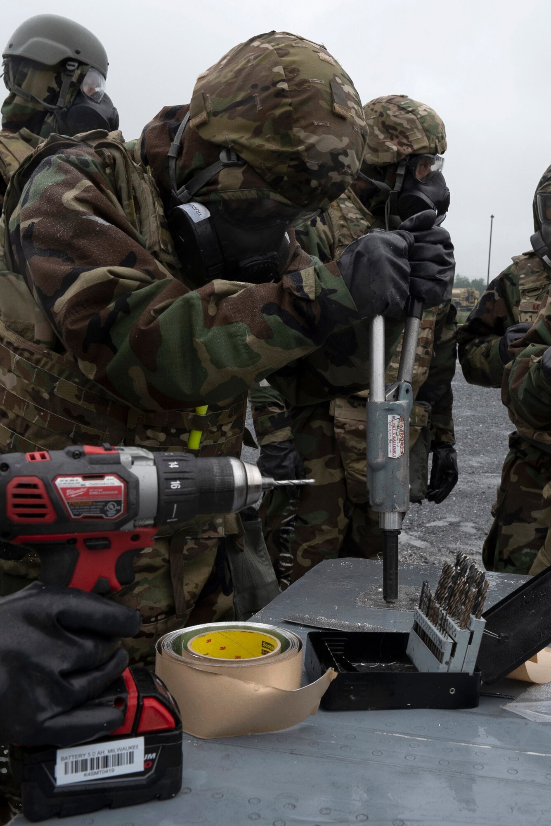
Operator: What's the depth of the black gas mask at (229, 227) in this frame in feet? No need to be exact. Write numbers in words.
Robot: five feet
Operator: Determine whether the roll of tan tape at (236, 678) or the tan camouflage helmet at (281, 119) is closer to the camera.
Robot: the roll of tan tape
Operator: What distance separates the black plastic drill bit case at (382, 675) from the camera in feet? No need to be exact. Write numbers in words.
Robot: four feet
